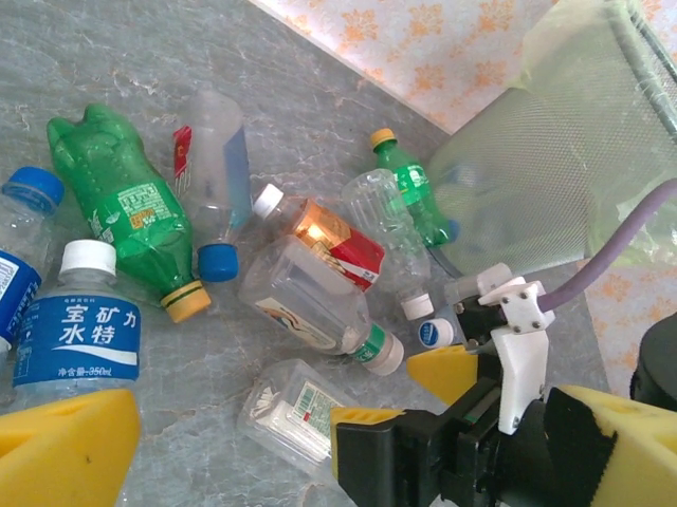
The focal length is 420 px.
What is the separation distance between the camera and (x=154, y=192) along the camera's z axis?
0.937ft

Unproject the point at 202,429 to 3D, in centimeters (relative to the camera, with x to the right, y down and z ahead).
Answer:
(-9.6, 12.8, 30.2)

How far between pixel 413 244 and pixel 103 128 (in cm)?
29.8

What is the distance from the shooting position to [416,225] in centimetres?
47.8

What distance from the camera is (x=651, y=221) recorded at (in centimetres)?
37.6

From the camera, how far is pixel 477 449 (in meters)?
0.189

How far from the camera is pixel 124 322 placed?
0.245 meters

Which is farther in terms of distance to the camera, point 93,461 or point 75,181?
point 75,181

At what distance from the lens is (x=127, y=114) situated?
36.2cm

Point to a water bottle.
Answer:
[79, 333]

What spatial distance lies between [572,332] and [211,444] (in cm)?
63.8

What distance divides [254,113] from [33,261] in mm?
269

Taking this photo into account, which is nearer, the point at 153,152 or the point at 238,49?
the point at 153,152

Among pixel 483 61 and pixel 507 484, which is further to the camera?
pixel 483 61

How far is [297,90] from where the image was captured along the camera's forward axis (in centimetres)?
51.4

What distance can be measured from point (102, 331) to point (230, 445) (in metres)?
0.137

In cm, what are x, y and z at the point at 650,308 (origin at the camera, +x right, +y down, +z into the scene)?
(57.9, 10.0, 75.4)

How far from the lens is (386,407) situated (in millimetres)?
410
